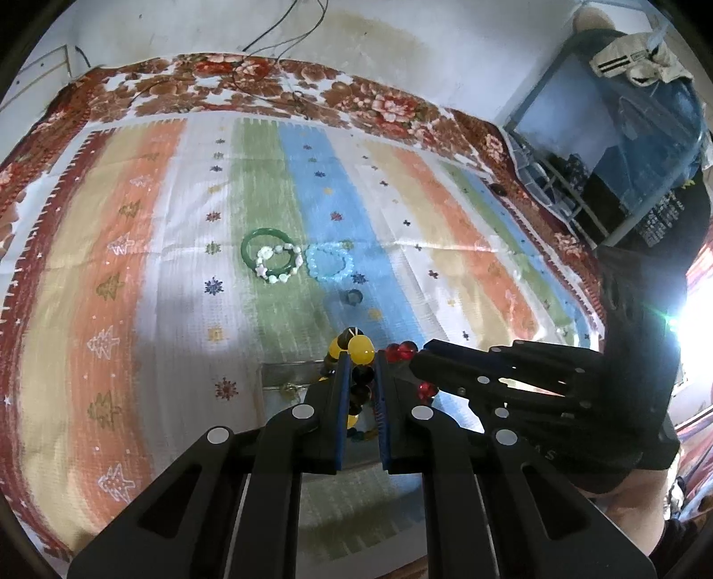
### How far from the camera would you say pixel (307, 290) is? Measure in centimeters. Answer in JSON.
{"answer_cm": 33.1}

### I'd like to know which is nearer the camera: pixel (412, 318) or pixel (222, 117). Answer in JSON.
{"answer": "pixel (412, 318)"}

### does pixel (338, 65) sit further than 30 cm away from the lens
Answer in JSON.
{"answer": true}

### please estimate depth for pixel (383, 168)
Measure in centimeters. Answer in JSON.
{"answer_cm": 59.4}

